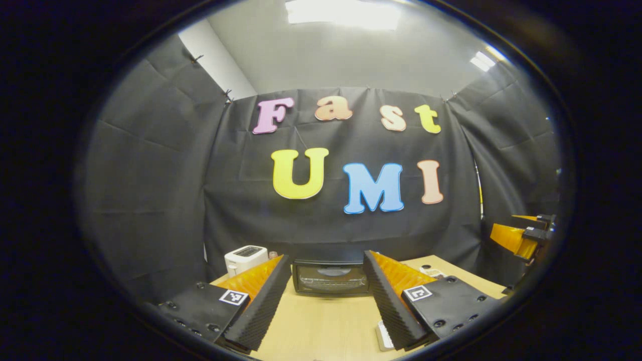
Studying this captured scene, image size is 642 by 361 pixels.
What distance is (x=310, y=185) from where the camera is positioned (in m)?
0.712

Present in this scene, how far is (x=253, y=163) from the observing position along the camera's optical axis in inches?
29.81

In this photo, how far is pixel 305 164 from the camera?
2.433 ft

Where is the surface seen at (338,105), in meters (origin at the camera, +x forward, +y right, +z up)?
(0.795, 0.093, 0.502)

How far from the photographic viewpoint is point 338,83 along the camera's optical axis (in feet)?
3.526

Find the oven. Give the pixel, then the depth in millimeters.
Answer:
(331, 277), 372 millimeters

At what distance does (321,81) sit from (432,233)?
4.991 feet

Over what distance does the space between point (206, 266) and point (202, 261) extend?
60 millimetres

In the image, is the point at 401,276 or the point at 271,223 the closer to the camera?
the point at 401,276

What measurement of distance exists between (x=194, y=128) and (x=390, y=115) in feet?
3.777

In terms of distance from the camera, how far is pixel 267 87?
1.221 metres

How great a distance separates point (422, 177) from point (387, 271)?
727mm

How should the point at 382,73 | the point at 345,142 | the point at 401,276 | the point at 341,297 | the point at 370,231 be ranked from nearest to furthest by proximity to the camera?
the point at 401,276
the point at 341,297
the point at 370,231
the point at 345,142
the point at 382,73

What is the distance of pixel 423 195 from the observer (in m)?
0.652

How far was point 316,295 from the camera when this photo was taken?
0.376 meters

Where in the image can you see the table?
(321, 326)

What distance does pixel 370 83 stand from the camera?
102.4cm

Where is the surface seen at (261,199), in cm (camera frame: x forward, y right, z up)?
(72.3, -28.6, -8.1)

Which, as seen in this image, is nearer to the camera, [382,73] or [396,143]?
[396,143]
